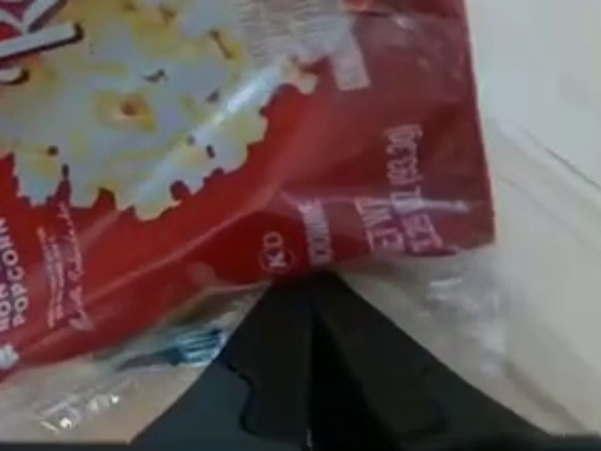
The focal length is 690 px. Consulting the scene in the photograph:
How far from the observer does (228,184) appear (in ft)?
0.307

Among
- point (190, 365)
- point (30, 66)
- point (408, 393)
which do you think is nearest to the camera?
point (408, 393)

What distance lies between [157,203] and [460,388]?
47 mm

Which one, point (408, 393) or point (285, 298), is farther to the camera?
point (285, 298)

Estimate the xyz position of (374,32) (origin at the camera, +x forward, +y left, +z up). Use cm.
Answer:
(9.1, -1.0, 2.6)

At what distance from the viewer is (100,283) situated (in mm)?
95

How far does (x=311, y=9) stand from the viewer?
9.0 centimetres

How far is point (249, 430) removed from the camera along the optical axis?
62 mm

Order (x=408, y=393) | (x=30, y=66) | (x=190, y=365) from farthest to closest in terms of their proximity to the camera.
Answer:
(x=190, y=365), (x=30, y=66), (x=408, y=393)

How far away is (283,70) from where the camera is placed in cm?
9.2

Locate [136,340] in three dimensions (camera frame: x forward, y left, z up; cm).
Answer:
(11.0, 2.7, -1.9)

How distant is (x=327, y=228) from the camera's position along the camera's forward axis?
0.314 ft

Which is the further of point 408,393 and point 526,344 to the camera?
point 526,344

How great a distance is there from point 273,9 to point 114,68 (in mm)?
23

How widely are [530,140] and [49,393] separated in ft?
0.284

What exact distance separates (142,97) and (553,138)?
62 millimetres

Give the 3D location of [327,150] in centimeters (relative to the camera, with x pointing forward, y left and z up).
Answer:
(9.4, -0.4, 1.0)

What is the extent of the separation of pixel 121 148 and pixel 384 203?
0.037 meters

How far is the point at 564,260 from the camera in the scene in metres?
0.107

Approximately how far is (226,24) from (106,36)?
1.7 cm

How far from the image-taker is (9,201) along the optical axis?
9.3 centimetres

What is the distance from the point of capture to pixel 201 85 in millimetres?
92
